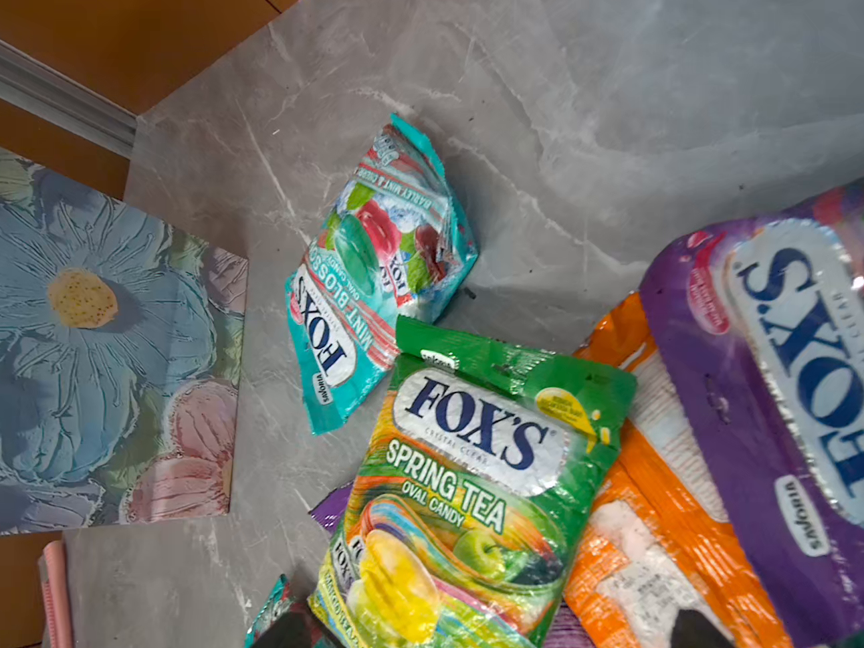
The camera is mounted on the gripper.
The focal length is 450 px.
quick check: gripper to the left of the orange packet at (647, 544)? Return JSON.
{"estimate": true}
The teal mint packet at (376, 265) doesn't move. Which way, right or left, does the orange packet at (647, 544) need to travel in the image to reach it? Return JSON.
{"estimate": "left"}
In camera depth, does carrying the orange packet at (647, 544) to the teal mint packet at (376, 265) take it farther from the lens or closer to the lens? Return JSON.
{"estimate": "farther"}
State whether the orange packet at (647, 544) lies to the right or left of the green Spring Tea packet at (466, 489) as seen in the image. Return JSON.
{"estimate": "right"}
